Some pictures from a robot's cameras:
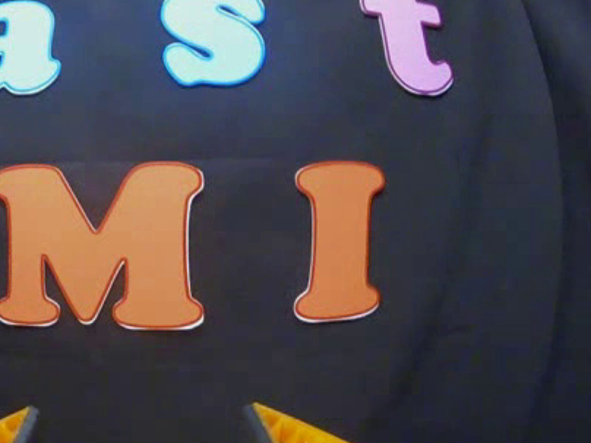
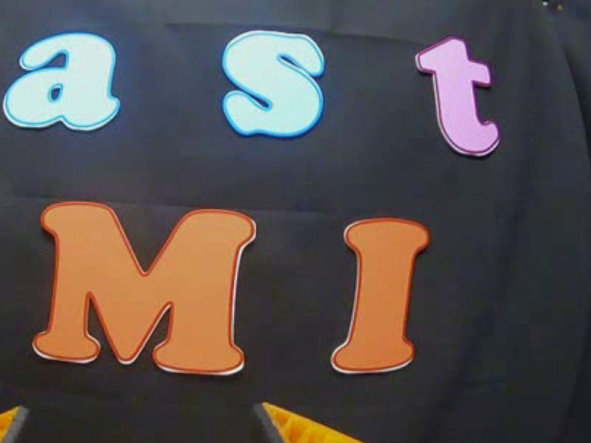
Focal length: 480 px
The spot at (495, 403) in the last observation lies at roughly 35 in from the camera.
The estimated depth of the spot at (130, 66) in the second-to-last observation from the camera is 30 in.
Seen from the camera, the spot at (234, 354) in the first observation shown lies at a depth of 32 in.
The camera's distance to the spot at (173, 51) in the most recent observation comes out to 33 in.
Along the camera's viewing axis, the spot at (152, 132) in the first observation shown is 30 in out.
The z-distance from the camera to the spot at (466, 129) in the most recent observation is 36 in.
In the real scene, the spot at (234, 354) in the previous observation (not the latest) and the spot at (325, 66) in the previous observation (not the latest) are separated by 24 in, point to point.
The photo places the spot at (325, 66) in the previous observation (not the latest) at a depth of 33 in.
